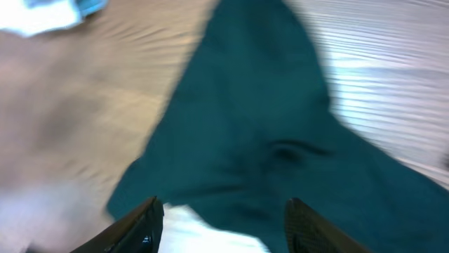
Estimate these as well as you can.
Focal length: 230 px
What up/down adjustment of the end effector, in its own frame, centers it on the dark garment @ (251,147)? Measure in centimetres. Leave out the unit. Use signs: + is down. 10.6
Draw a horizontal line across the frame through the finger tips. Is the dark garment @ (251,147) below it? no
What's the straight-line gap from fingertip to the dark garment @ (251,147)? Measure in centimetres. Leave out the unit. 26.2
